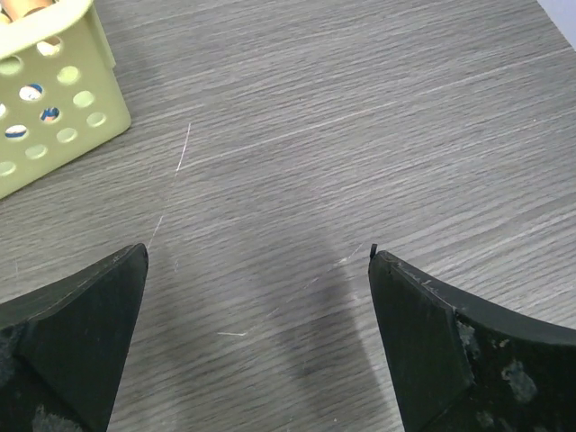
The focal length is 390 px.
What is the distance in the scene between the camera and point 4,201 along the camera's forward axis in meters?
0.178

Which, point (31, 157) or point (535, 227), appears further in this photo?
point (535, 227)

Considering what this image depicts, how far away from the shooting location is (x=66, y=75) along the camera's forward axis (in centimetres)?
14.1

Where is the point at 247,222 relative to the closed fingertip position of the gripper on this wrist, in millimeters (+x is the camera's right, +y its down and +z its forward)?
(-7, -14, 38)

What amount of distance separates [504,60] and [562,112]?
0.045 metres

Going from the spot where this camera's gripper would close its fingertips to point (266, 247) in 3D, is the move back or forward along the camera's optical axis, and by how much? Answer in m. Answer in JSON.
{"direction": "forward", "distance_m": 0.035}

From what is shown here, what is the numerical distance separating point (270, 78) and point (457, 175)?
11.3 centimetres

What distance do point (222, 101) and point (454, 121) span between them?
128 mm

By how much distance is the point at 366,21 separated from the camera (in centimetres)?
24.0

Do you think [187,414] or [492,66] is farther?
[492,66]

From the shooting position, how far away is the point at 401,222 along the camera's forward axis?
0.195 metres

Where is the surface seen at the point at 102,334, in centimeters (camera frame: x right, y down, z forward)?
(-5.4, 3.4, 10.8)

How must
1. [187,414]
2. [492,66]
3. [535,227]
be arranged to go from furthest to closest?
[492,66]
[535,227]
[187,414]

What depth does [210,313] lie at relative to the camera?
0.170 metres

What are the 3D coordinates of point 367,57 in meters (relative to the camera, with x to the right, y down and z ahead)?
(0.046, -0.093, 0.230)

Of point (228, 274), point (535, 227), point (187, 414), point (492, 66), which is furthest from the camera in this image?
point (492, 66)

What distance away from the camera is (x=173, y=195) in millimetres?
188

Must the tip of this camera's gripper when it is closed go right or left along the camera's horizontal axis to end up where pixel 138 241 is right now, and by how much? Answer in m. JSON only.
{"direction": "left", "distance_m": 0.058}

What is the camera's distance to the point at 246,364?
16.4 cm

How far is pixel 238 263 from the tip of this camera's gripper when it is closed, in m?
0.032

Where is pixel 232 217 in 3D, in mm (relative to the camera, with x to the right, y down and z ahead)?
(-27, 1, 187)

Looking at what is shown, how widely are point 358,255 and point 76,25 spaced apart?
5.76 inches

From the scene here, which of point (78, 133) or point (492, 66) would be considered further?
point (492, 66)

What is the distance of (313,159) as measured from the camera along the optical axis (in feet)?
0.665

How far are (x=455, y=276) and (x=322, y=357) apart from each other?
7.4cm

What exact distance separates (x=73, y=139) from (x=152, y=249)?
0.204 feet

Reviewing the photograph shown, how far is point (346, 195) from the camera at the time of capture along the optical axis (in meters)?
0.197
